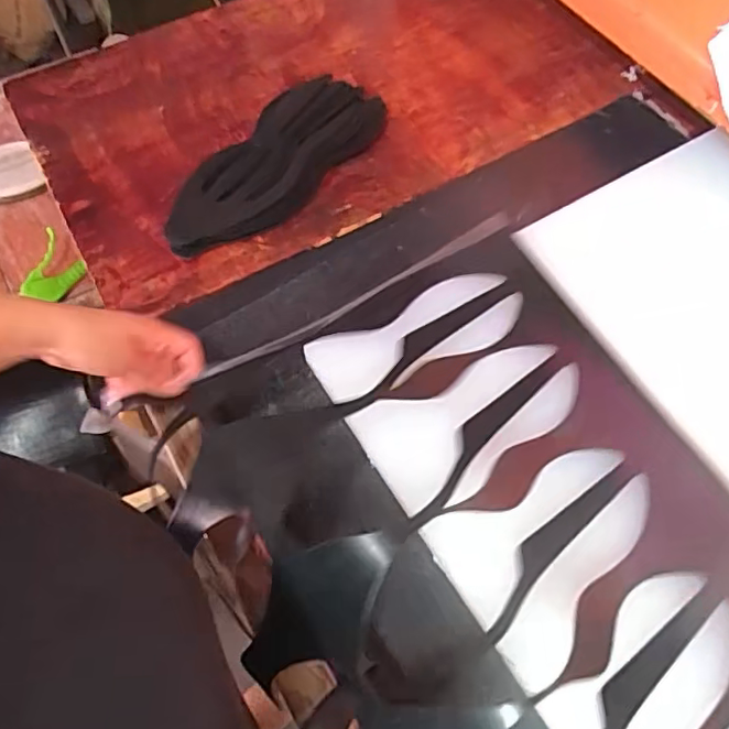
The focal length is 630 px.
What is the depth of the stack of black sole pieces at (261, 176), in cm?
67.1
